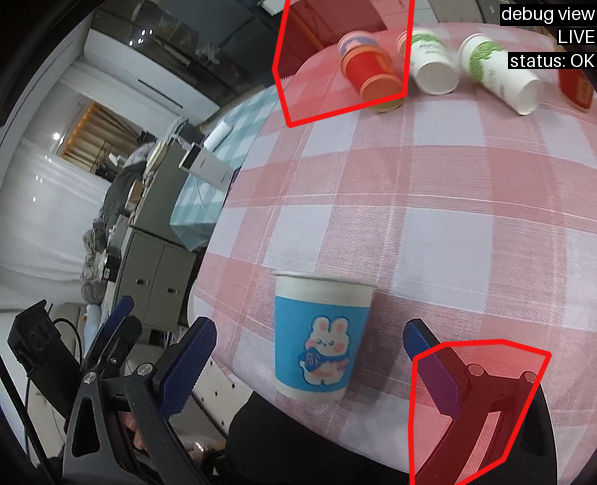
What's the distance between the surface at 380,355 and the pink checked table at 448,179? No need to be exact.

Looks like 0.16 m.

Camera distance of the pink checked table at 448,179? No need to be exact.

0.17 m from the camera.

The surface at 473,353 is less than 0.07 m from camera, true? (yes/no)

no

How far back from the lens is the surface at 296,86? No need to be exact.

The camera is 0.41 m from the surface at 296,86.

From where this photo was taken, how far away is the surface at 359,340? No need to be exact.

It's about 0.14 m away.

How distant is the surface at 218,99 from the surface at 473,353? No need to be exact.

Best guess: 3.40 m.

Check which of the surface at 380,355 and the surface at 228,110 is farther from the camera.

It's the surface at 228,110.

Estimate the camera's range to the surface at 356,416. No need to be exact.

Estimated at 0.15 m.

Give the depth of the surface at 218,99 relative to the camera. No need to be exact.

The camera is 2.40 m from the surface at 218,99.

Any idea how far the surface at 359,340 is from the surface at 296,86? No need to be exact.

It comes to 0.51 m.

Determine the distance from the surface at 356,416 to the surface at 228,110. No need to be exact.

About 3.33 m.

